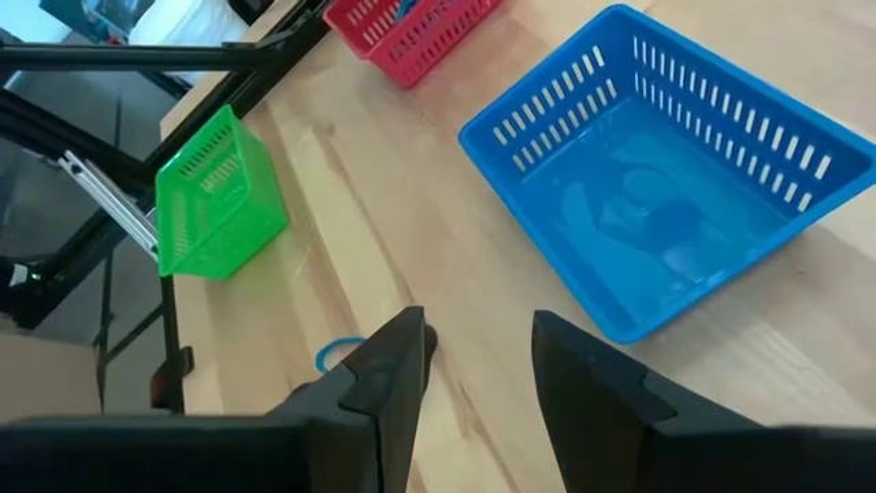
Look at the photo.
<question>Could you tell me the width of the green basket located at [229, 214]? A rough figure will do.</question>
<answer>13 centimetres</answer>
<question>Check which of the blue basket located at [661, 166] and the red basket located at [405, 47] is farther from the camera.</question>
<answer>The red basket</answer>
